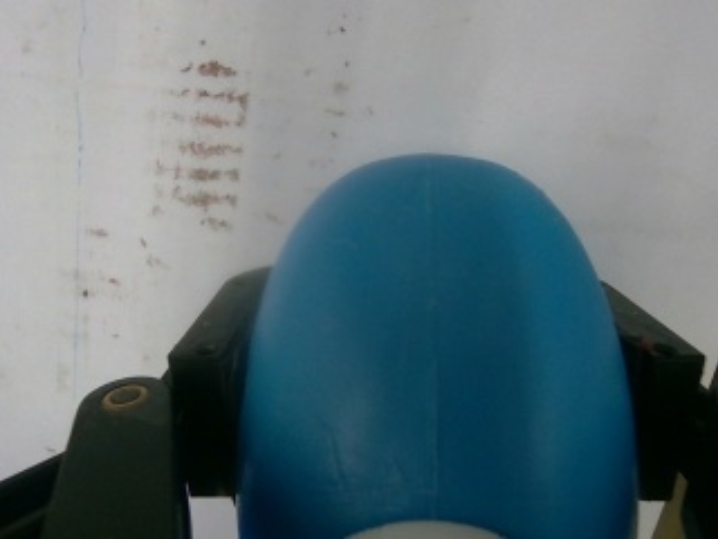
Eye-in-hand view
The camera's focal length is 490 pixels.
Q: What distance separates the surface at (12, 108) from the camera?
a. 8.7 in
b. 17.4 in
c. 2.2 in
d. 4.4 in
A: a
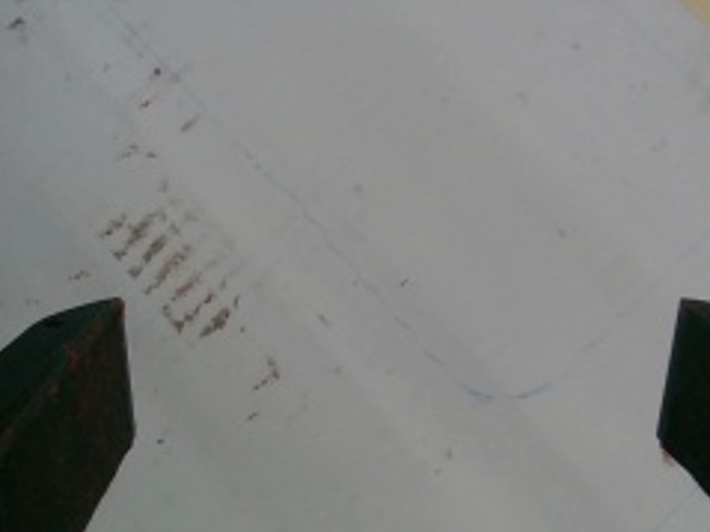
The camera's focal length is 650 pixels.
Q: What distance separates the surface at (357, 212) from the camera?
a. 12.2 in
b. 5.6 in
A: a
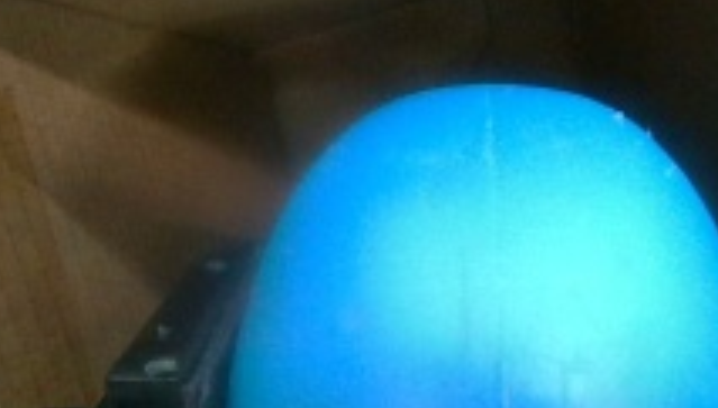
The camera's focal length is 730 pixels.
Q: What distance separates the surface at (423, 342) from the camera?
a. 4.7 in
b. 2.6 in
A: b
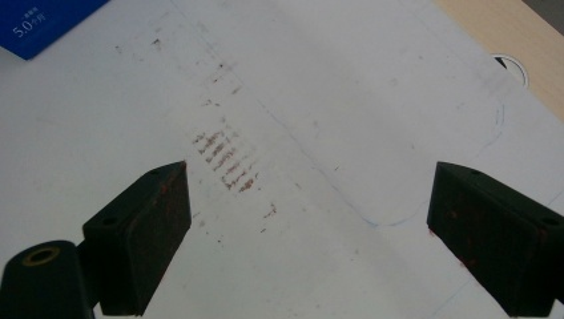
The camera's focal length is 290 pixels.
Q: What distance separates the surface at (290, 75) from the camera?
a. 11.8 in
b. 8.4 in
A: a
